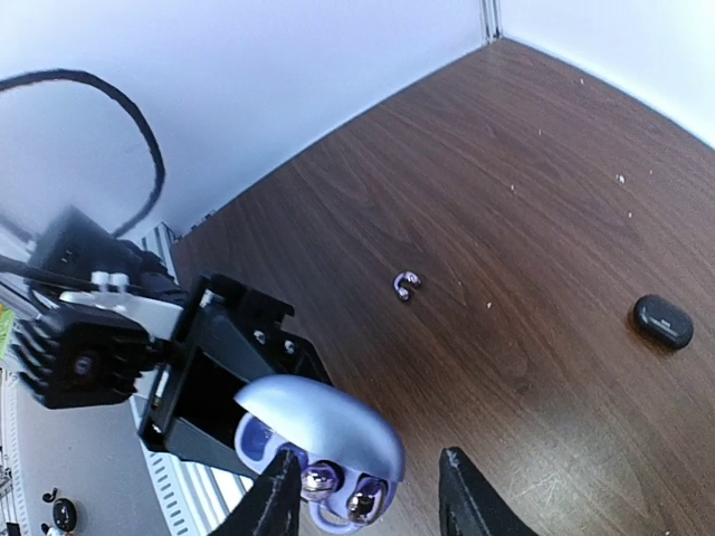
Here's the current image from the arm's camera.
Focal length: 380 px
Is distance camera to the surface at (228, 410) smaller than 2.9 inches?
No
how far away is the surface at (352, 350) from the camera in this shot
The scene depth at the surface at (352, 350) is 14.5 inches.
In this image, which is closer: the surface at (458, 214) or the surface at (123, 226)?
Comparing the surface at (458, 214) with the surface at (123, 226), the nearer to the camera is the surface at (458, 214).
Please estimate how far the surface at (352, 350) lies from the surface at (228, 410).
Straight-line distance, the surface at (352, 350) to the surface at (228, 410): 8.0 inches.
